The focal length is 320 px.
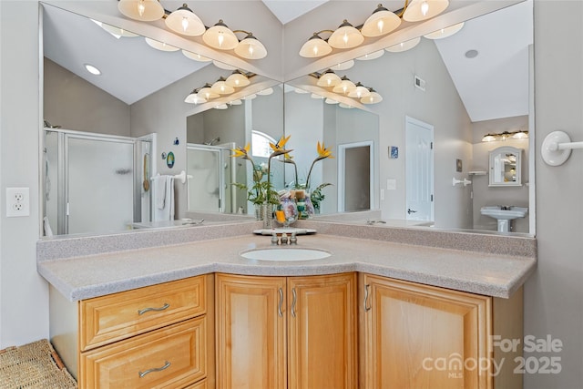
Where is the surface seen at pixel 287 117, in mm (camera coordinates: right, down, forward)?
(-32, -613, 2533)

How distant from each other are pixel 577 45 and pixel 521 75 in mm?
197

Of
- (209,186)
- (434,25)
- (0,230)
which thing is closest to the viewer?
(0,230)

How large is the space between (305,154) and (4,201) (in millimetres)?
1762

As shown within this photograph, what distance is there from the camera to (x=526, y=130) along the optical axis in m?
1.41

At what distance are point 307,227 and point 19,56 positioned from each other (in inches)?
72.0

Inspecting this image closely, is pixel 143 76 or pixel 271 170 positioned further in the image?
pixel 271 170

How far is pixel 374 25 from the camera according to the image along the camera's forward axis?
189 cm

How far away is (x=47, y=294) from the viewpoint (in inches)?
55.4

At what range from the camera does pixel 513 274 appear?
113cm

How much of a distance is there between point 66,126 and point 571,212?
223 cm

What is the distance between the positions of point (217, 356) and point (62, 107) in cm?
134

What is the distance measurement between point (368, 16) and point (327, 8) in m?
0.37

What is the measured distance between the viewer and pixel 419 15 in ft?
5.60

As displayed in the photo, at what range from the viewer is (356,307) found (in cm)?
138

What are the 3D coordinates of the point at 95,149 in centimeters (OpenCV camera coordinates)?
(-100, -23, 163)

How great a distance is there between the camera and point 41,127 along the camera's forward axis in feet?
4.64

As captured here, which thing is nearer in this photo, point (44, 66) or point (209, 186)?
point (44, 66)

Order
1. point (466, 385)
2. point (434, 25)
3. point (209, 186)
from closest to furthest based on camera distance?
point (466, 385) → point (434, 25) → point (209, 186)

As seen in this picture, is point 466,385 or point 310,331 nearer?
point 466,385

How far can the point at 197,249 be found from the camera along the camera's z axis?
171cm

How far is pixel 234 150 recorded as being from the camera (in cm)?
233

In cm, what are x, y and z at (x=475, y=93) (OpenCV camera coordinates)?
(93, -51, 161)
